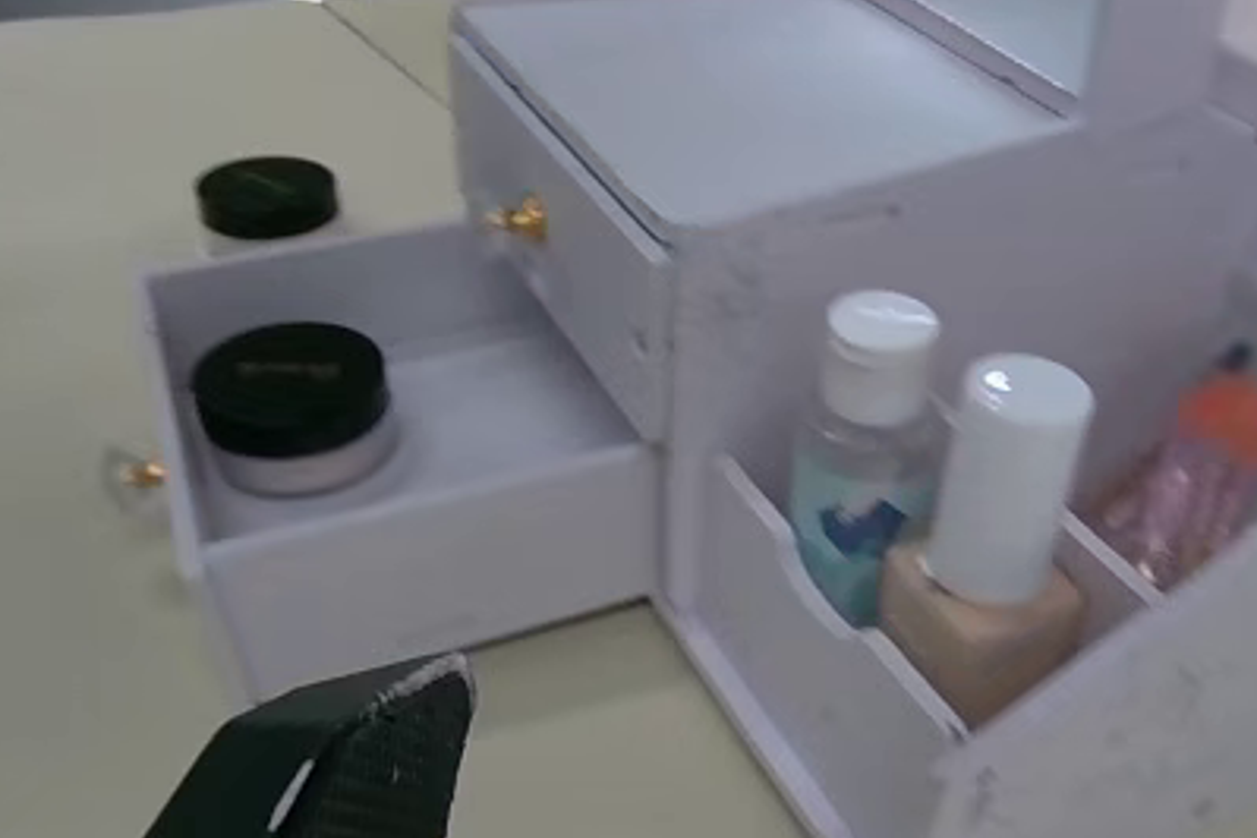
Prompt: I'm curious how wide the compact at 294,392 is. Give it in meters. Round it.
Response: Around 0.05 meters

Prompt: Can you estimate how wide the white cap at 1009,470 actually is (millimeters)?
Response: Around 23 millimeters

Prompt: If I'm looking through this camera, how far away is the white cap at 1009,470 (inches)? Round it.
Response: Around 9 inches

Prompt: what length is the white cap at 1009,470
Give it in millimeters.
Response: Around 47 millimeters

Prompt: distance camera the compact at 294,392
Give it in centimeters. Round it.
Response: Around 33 centimeters

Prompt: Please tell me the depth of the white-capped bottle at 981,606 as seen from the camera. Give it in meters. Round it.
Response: Around 0.24 meters

